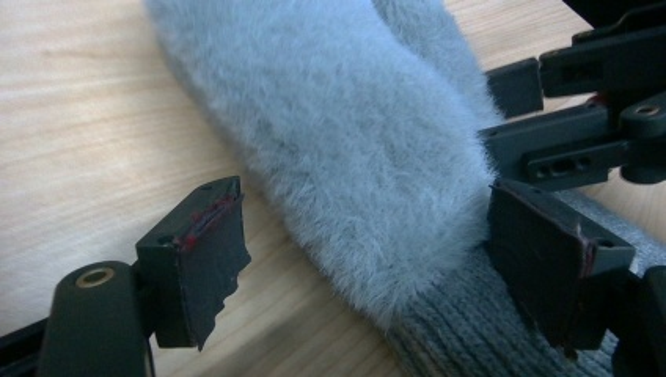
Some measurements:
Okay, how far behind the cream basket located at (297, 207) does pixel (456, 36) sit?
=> not in the image
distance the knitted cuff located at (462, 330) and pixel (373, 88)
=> approx. 2.8 inches
